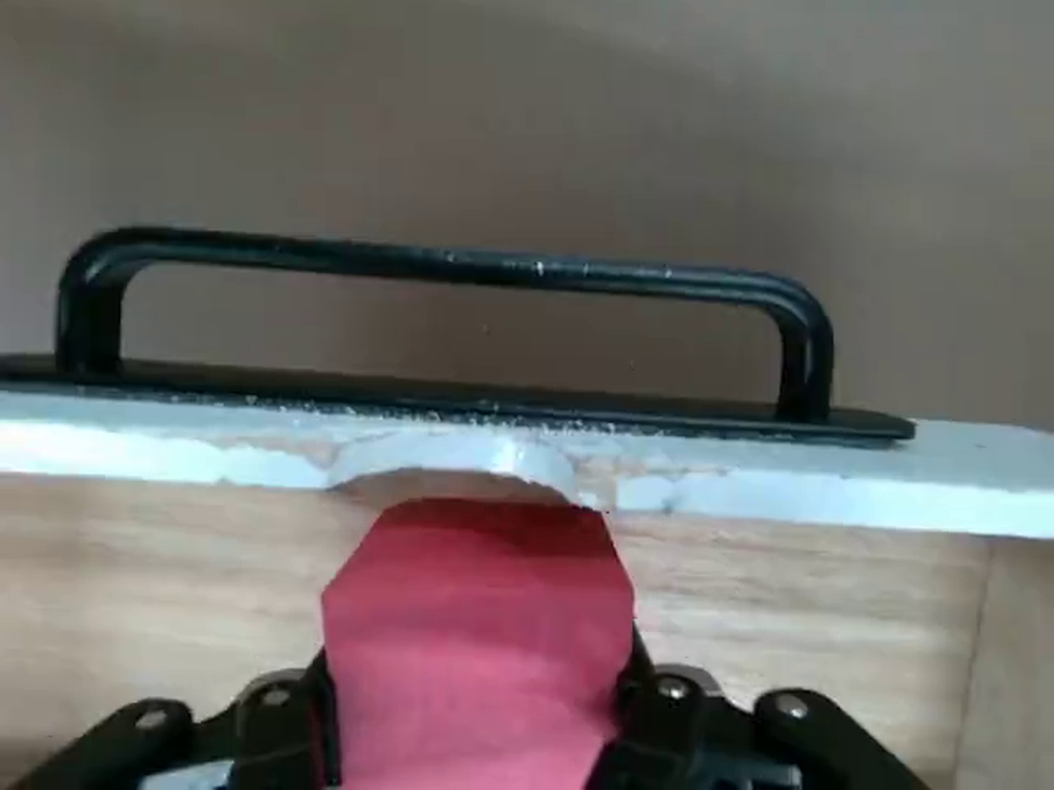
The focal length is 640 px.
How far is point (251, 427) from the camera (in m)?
0.110
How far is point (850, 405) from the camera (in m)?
0.294
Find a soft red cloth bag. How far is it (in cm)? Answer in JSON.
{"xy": [478, 618], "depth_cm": 11.2}
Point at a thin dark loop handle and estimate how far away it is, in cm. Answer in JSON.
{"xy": [101, 270], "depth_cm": 13.1}
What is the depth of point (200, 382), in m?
0.131
